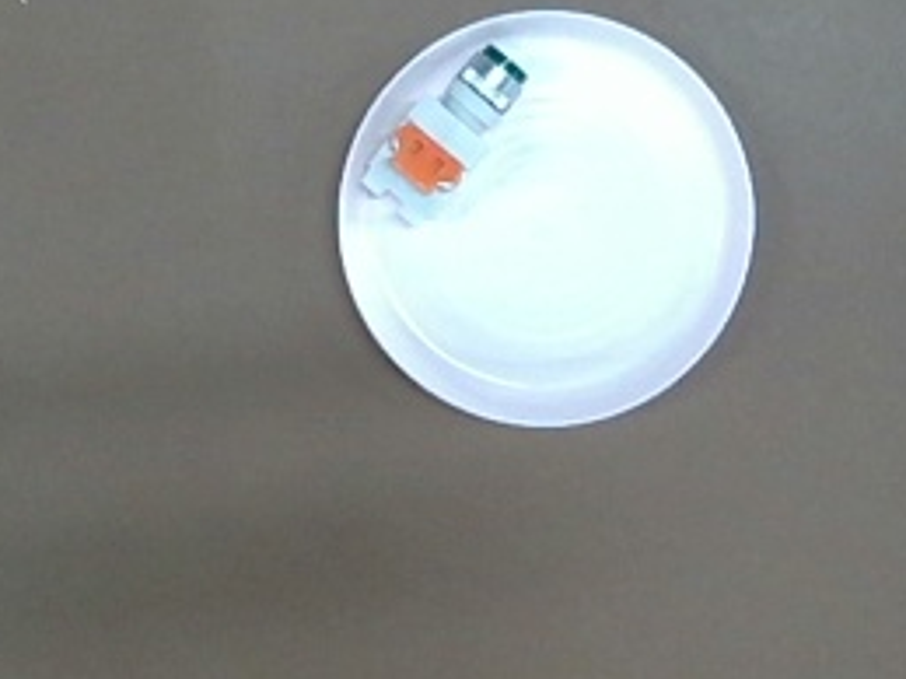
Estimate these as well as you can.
1. Give me the range from the camera to the plate. Answer in a sentence.
The plate sits about 0.618 metres away.
2. Tell me how wide the plate is. Tell me briefly.
Maybe 0.185 metres.
